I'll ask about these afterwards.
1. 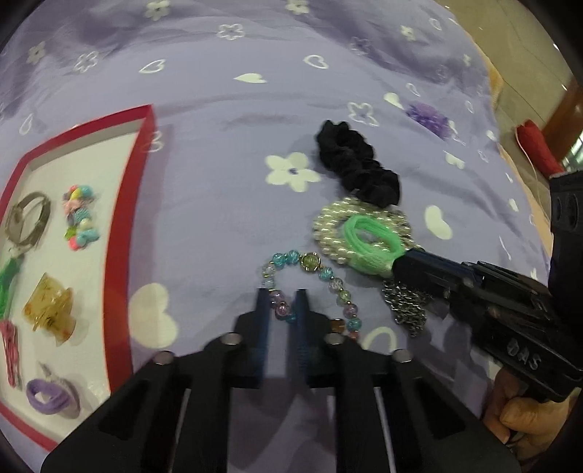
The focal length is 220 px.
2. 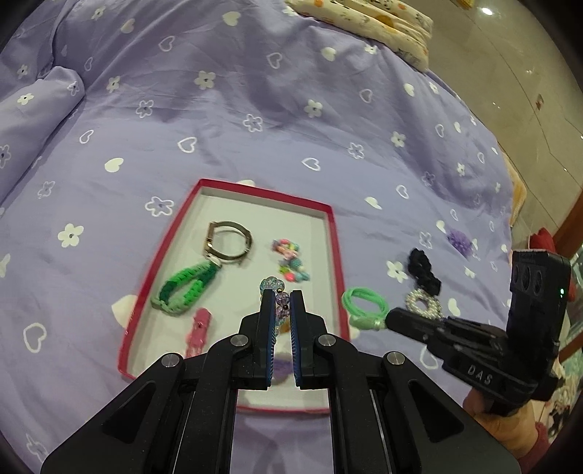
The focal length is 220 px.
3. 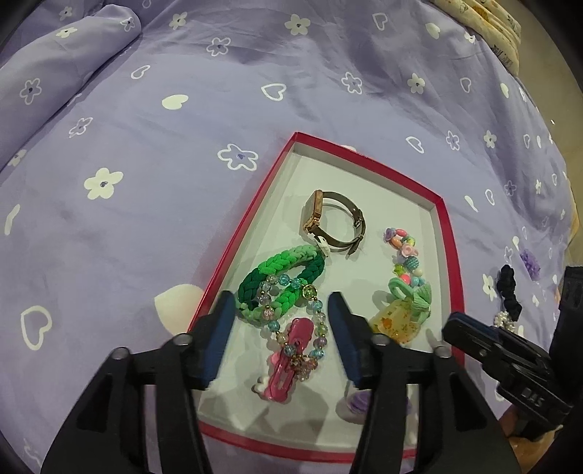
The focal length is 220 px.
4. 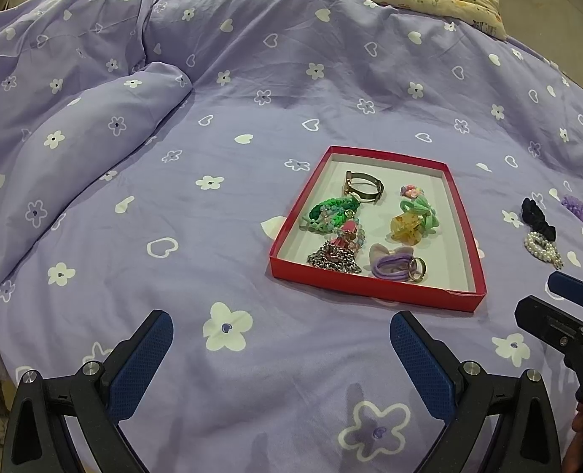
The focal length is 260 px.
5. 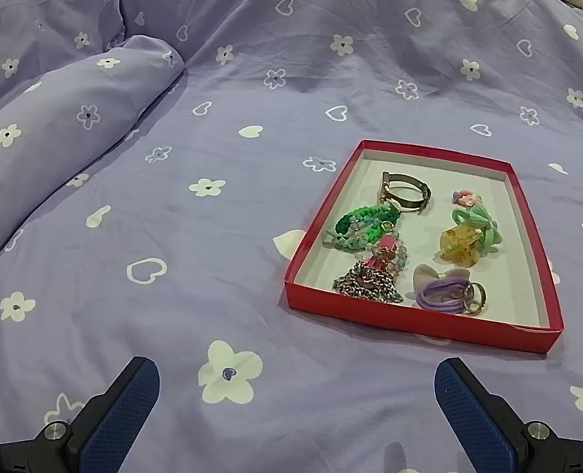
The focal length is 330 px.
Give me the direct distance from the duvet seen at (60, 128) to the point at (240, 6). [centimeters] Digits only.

40.5

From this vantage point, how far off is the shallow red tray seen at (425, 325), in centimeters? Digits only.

20.7

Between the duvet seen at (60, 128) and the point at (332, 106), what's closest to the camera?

duvet seen at (60, 128)

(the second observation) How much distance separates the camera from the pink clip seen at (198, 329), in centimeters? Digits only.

19.4

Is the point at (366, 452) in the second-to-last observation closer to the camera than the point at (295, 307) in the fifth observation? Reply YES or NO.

YES

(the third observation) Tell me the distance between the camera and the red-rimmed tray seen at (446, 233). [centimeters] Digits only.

21.3

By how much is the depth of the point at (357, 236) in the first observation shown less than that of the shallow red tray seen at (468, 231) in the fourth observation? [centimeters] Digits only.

11.5

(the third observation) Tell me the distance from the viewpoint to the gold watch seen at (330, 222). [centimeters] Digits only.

21.0

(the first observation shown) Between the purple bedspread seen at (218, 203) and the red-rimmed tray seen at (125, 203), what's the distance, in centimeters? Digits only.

6.6

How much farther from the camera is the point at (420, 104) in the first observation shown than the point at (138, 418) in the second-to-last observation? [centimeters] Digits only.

12.9

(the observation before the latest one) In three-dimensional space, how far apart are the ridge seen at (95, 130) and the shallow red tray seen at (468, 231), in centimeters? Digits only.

63.0

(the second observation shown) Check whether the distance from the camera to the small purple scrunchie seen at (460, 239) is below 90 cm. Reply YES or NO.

YES

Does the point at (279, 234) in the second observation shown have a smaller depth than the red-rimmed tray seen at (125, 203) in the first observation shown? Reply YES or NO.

NO

